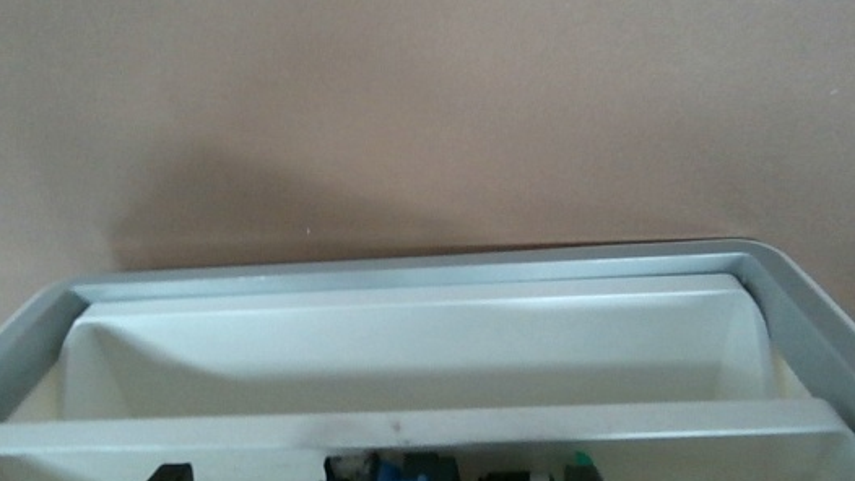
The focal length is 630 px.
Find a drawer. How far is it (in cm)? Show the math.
Location: (415, 355)
Edges: (61, 358), (768, 336)
Size in pixels = sqrt((768 - 61)**2 + (358 - 336)**2) = 707 px
True size ~ 25.0 cm
Depth = focal length * true size / size in pixels = 630 * 25.0 / 707 = 22.3 cm
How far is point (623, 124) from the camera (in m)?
0.216
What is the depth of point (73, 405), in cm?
22.8
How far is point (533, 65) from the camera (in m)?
0.209
